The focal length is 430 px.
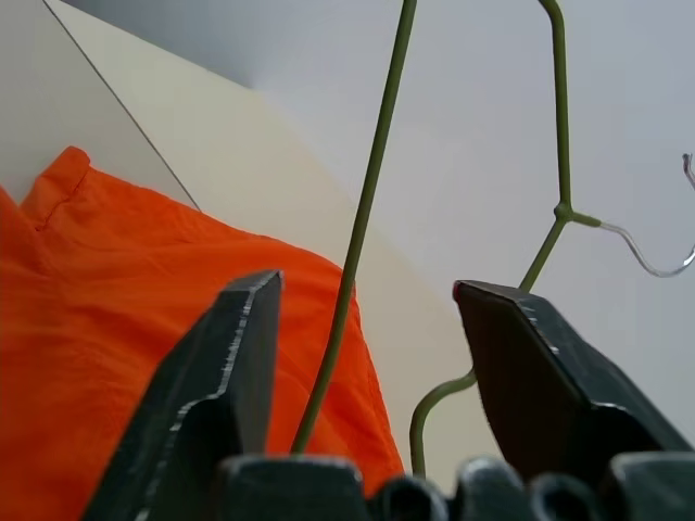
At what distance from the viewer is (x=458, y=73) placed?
654 millimetres

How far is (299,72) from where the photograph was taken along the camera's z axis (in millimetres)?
777

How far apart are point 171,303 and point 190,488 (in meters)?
0.202

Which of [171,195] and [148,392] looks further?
[171,195]

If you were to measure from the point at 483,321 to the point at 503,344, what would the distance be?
0.010 meters

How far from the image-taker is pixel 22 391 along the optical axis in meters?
0.171

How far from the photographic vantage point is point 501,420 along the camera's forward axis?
0.268 ft

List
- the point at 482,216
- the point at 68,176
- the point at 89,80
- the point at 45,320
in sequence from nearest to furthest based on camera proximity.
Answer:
the point at 45,320 < the point at 68,176 < the point at 89,80 < the point at 482,216

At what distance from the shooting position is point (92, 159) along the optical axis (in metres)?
0.329

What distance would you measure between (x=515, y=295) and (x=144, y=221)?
0.918 ft

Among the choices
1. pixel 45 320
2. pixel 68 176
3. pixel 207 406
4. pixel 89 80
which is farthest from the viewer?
pixel 89 80

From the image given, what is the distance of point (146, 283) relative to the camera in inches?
9.85

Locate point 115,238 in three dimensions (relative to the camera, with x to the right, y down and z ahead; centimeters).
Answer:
(-14.3, -1.4, 26.9)

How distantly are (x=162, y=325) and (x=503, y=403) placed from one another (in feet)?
0.649

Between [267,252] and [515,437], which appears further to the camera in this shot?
[267,252]

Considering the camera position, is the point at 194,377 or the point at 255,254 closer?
the point at 194,377

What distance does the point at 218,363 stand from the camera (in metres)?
0.064

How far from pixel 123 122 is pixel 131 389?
295 millimetres

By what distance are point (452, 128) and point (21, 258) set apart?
1.945ft

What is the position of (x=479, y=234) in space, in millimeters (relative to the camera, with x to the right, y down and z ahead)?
(207, -38, 645)

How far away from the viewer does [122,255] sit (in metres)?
0.257

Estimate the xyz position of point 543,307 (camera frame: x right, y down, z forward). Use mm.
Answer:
(36, 8, 75)

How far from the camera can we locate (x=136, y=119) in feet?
1.360
